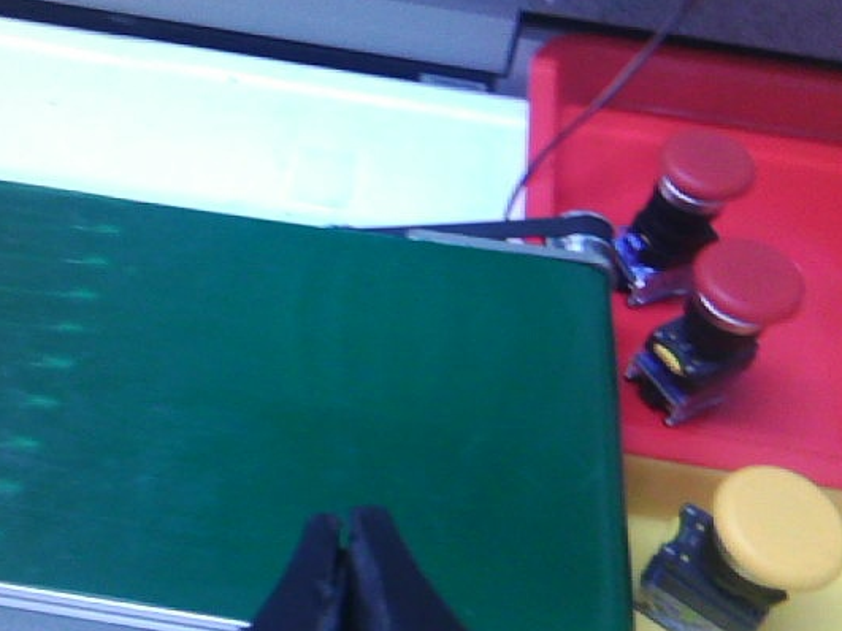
what depth is the red button at [706, 164] at
In cm, please. Number only.
Answer: 32.1
Find the true width of the red button at [706, 164]. In cm, please. Number only.
Answer: 3.6
What depth would a depth sensor at the camera report for the red tray at [787, 416]? In cm, please. Number only.
Answer: 34.4
